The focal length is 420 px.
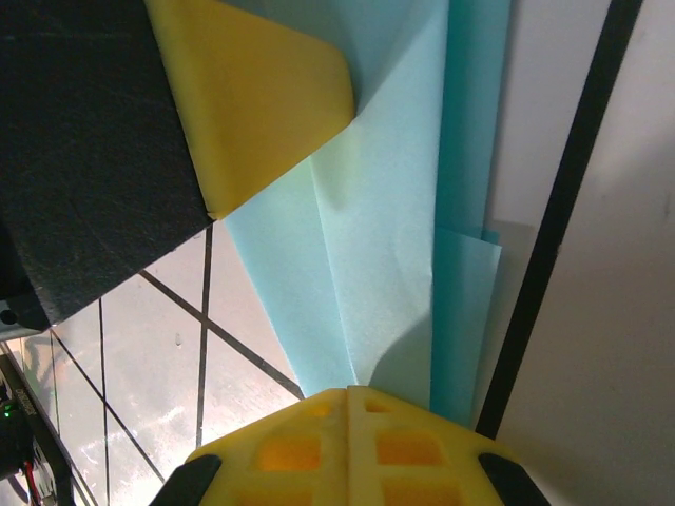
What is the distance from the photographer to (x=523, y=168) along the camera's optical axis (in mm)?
70

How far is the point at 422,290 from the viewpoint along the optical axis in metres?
0.083

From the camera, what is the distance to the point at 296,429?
0.072 meters

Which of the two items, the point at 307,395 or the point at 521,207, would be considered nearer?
the point at 521,207

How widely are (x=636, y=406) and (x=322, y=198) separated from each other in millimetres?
71

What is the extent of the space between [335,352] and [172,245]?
0.053 meters

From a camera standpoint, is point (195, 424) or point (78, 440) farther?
point (78, 440)

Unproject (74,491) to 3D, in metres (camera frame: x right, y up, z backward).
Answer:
(-0.210, -0.187, -0.329)

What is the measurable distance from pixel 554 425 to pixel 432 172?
50 millimetres

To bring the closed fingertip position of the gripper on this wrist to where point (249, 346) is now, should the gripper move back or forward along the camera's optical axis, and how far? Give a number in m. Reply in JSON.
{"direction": "forward", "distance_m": 0.039}

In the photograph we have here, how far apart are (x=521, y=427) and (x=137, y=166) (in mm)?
80

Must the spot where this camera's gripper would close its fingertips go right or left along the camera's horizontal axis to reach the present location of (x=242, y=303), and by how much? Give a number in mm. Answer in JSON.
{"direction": "left", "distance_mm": 32}

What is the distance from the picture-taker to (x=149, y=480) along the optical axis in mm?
211

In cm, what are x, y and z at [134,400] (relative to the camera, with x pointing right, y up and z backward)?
(-10.2, -7.2, -20.8)

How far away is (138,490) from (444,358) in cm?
21.9

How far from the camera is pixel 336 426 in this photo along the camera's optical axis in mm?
73

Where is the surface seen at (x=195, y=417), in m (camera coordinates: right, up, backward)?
(-0.056, -0.064, -0.165)

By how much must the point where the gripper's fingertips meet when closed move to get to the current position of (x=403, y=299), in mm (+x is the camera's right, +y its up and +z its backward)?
(12, 26, 6)

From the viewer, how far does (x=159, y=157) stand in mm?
64

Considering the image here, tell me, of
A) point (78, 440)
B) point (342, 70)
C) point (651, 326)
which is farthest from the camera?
point (78, 440)

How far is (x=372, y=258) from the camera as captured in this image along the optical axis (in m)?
0.090

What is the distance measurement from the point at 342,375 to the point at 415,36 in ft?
0.255

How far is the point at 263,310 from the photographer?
4.90 inches

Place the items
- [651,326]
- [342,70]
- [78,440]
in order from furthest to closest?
[78,440]
[342,70]
[651,326]

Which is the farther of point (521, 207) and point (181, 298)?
point (181, 298)

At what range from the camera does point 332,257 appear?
0.099 m

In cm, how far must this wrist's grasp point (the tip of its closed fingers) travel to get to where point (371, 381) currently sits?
0.9
